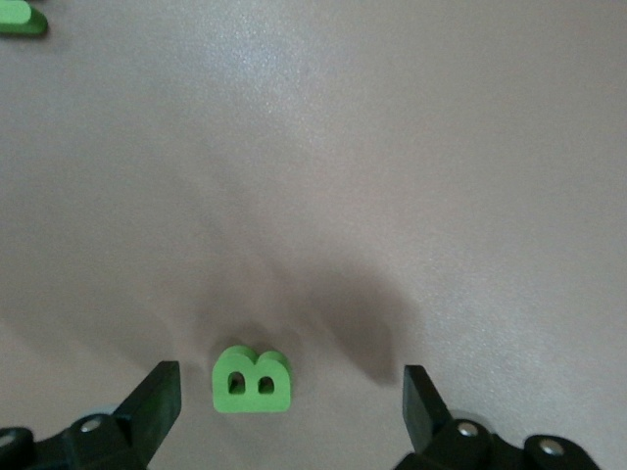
i wonder if the small green letter at 251,382 is wider than 20 millimetres
yep

Camera-to-small green letter at 251,382 range? Roughly is fine. Say it as you would aloud.
one hundred fifty-two millimetres

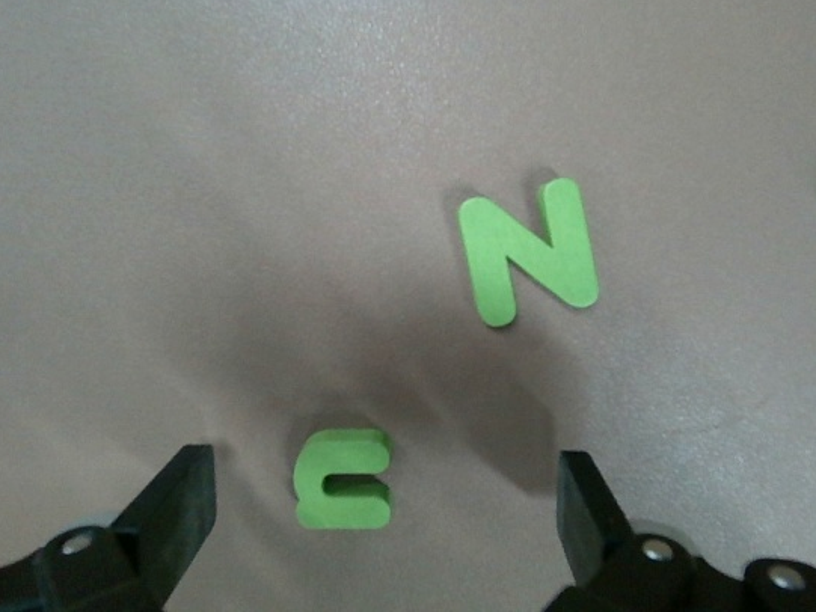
Camera-to-small green letter at 344,502 range? Roughly is fine. Say it as you would aloud.
one hundred forty-six millimetres

